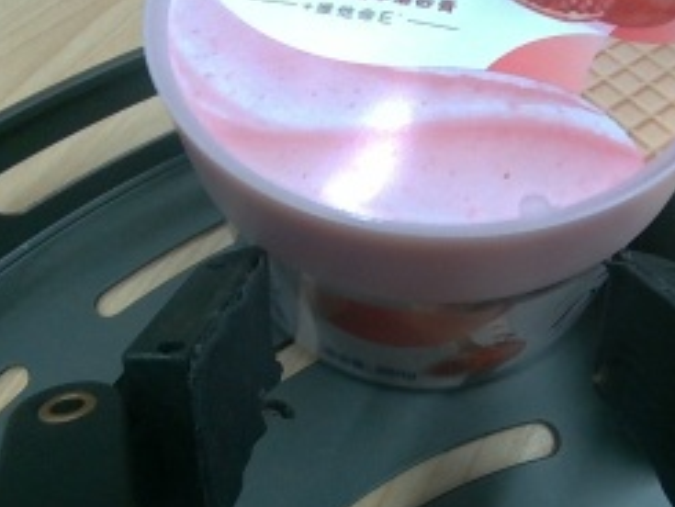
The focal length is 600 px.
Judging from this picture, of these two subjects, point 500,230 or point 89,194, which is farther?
point 89,194

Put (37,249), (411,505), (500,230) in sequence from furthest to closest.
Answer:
1. (37,249)
2. (411,505)
3. (500,230)

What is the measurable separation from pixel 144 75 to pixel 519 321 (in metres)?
0.107

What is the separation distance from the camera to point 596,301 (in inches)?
5.39

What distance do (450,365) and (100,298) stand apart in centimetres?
9.4

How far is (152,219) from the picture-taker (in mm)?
165

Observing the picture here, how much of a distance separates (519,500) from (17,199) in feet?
0.482

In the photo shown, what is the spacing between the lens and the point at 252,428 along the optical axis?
0.290 feet

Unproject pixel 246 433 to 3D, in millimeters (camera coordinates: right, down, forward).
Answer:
(-13, 26, 86)

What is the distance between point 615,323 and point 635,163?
2.5 cm

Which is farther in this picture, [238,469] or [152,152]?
[152,152]

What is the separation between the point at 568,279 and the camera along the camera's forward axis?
82 mm

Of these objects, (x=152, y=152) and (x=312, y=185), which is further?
(x=152, y=152)

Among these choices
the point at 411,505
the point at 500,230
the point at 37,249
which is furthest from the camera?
the point at 37,249

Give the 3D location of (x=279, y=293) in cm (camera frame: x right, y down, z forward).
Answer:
(-1.0, 0.7, 10.6)

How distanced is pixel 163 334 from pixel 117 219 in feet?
0.326

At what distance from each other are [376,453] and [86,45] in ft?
0.536

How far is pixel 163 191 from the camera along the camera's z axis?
0.552 ft

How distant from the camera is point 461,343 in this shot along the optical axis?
0.342 ft

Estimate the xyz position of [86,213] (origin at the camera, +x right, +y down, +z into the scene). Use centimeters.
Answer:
(-6.6, -1.0, 16.5)

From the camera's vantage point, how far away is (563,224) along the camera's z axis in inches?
3.09

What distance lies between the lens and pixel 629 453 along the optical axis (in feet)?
0.412

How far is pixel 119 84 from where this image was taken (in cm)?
14.5
